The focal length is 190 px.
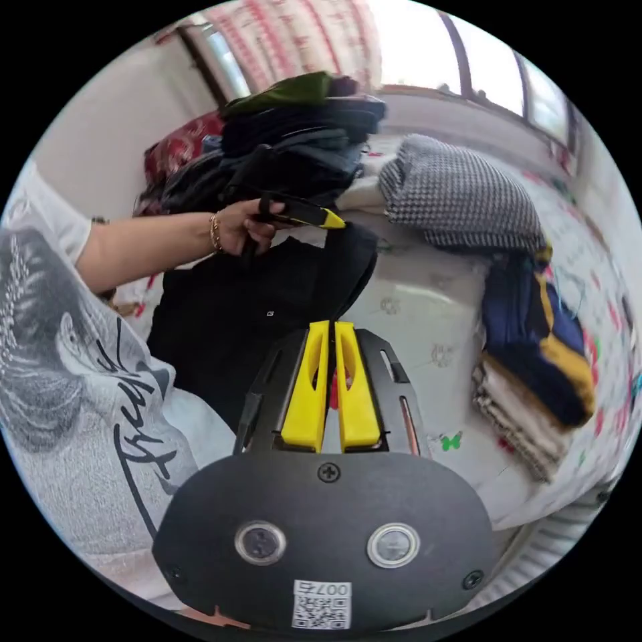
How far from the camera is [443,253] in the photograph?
310 millimetres

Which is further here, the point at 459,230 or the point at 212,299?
the point at 212,299

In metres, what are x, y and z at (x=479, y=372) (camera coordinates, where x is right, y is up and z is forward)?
(0.224, -0.063, 0.207)

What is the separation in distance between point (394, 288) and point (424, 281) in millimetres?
58

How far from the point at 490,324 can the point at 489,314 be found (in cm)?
2.3

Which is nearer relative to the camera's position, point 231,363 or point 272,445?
point 272,445

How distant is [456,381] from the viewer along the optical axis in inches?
8.67

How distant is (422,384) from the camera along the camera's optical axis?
231 mm

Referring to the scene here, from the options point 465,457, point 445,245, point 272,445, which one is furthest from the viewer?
point 445,245

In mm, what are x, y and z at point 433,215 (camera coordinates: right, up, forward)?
(176, 180, 237)

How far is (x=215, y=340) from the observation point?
1.106 ft

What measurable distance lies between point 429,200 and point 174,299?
611mm

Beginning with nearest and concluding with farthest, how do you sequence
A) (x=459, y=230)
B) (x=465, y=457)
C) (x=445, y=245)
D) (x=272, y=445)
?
(x=272, y=445) < (x=465, y=457) < (x=459, y=230) < (x=445, y=245)

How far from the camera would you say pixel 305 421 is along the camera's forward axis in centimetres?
6.4

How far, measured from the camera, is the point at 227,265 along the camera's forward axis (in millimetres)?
412

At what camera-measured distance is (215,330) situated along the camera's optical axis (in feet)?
1.140

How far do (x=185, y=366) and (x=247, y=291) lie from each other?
20.9 cm

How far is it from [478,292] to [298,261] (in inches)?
13.79

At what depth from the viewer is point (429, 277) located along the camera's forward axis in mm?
295

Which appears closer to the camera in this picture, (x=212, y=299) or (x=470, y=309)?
(x=470, y=309)

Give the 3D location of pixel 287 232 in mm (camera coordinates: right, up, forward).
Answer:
(-88, 243, 438)

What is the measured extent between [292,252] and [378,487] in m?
0.403

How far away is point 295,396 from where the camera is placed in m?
0.073
